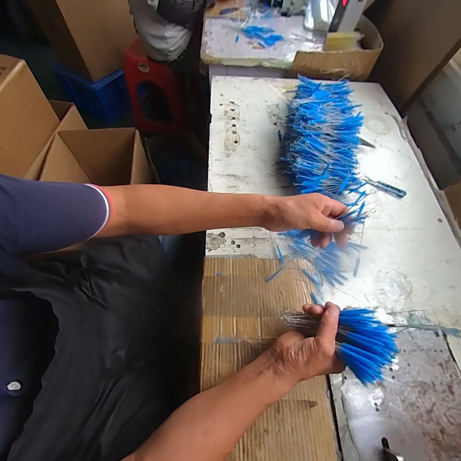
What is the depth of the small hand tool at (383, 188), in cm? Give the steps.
Opposite edges: (363, 179), (405, 195)
True span across the view ≈ 11.5 cm
Span in the image = sqrt((405 - 363)^2 + (195 - 179)^2) = 45 px
Focal length ≈ 230 px
Distance = focal length * true span / span in the image = 230 * 11.5 / 45 = 58.8 cm
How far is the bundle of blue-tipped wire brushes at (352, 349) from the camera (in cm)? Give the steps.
Opposite edges: (287, 313), (376, 381)
True span across the view ≈ 17.1 cm
Span in the image = sqrt((376 - 287)^2 + (381 - 313)^2) = 112 px
Distance = focal length * true span / span in the image = 230 * 17.1 / 112 = 35.1 cm
